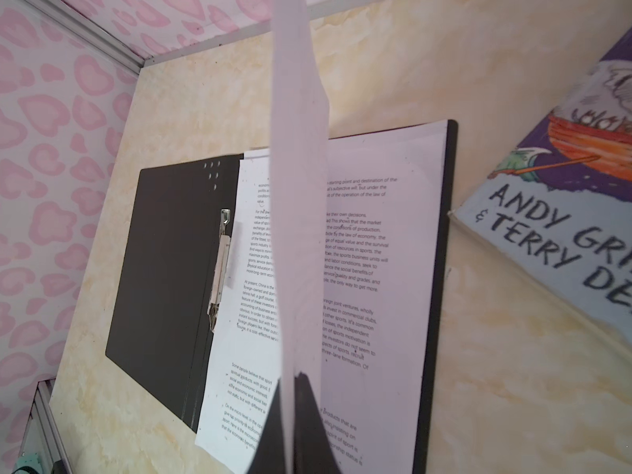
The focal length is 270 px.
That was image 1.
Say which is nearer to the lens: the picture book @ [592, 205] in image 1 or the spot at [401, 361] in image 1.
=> picture book @ [592, 205] in image 1
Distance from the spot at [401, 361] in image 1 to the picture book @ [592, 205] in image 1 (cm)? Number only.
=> 13.3
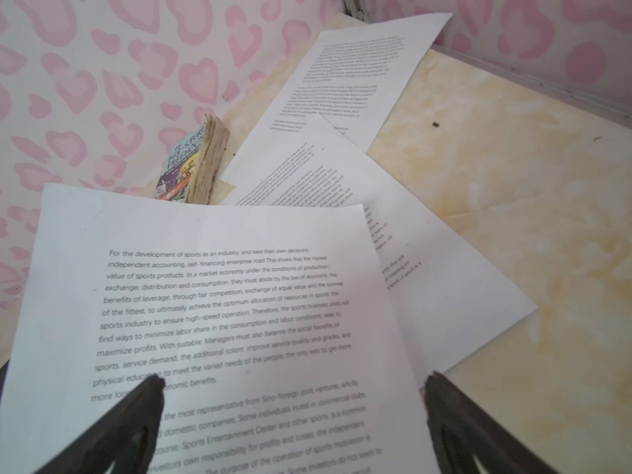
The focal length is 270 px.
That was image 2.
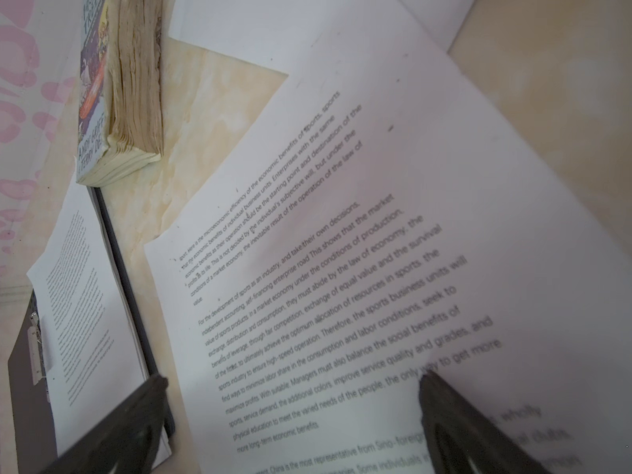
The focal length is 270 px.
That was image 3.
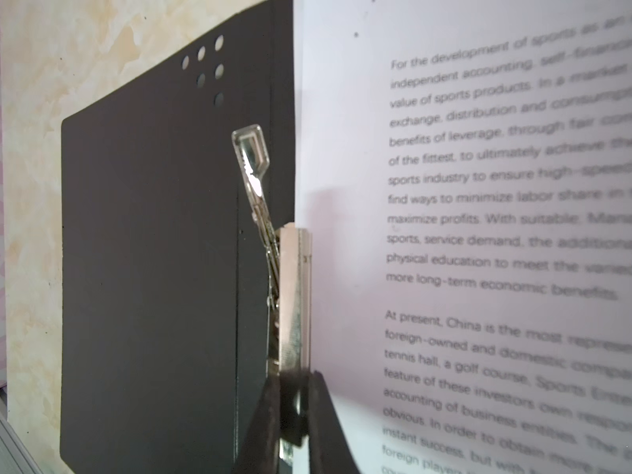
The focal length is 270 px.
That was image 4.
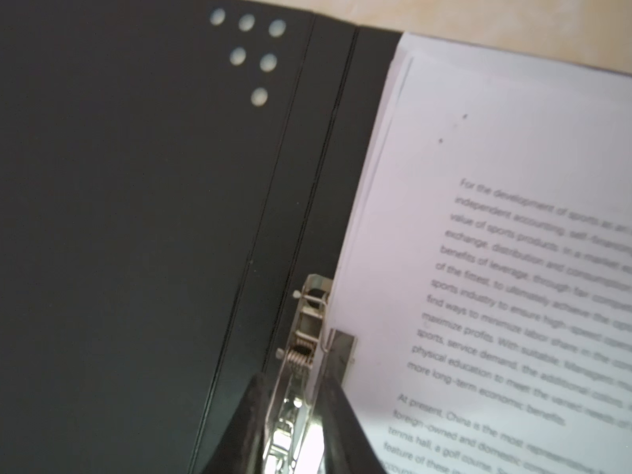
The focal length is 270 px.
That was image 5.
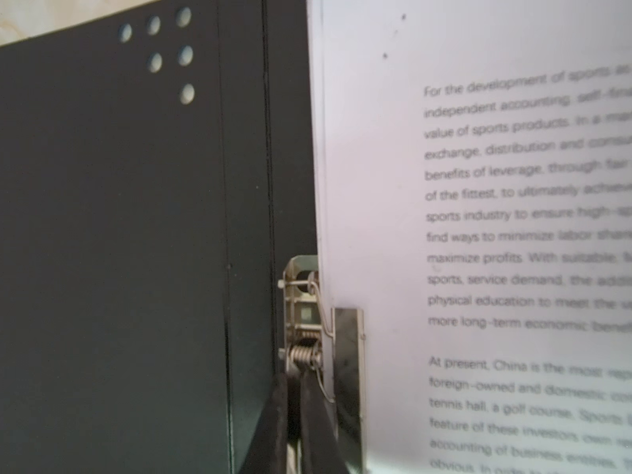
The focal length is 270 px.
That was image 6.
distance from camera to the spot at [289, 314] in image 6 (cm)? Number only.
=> 9.9
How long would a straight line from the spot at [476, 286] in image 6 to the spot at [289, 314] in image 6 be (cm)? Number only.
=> 6.2
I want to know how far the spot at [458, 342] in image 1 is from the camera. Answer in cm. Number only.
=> 18.4
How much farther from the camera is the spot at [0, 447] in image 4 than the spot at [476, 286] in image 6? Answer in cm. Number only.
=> 29.4
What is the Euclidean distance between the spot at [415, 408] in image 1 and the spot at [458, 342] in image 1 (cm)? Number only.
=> 5.1
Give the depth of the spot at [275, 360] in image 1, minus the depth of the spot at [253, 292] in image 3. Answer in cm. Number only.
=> 10.3
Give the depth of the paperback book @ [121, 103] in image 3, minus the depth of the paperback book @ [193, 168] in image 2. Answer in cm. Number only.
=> -21.4
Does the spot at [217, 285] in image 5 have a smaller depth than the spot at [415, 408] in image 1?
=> Yes.
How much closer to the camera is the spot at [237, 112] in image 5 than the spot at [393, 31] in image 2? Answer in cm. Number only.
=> 25.3
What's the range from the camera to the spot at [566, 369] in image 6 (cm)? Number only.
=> 8.7
